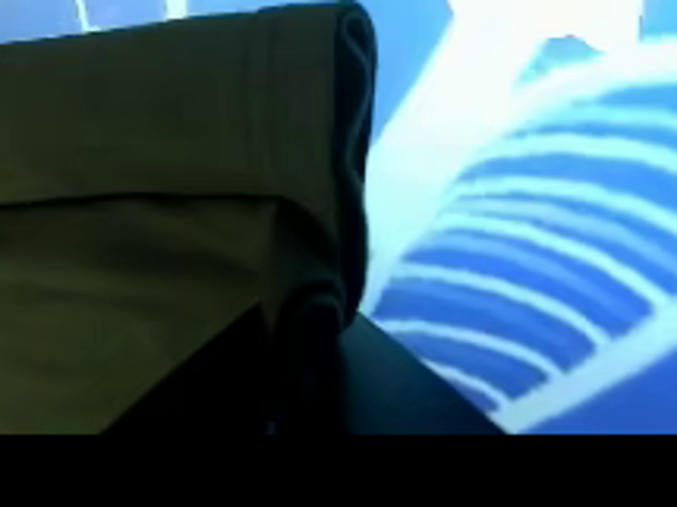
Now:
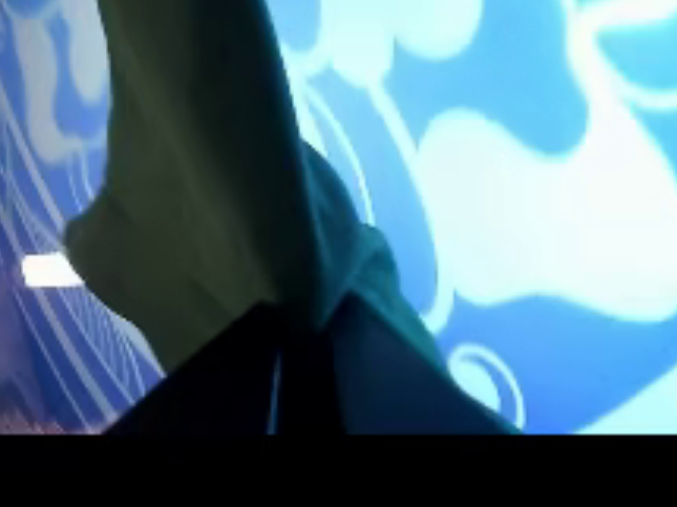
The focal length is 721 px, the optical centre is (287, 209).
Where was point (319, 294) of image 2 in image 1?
moved
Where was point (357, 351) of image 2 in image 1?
on the gripper
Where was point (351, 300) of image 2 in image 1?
on the gripper
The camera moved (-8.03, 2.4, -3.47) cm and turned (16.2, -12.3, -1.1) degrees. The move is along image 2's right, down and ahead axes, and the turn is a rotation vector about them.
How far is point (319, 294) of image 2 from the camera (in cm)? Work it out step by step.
In image 1: it moved, so can't triangulate
Depth ≈ 14.1 cm
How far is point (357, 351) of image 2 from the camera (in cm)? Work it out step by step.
In image 1: it moves with the camera, so can't triangulate
Depth ≈ 12.5 cm
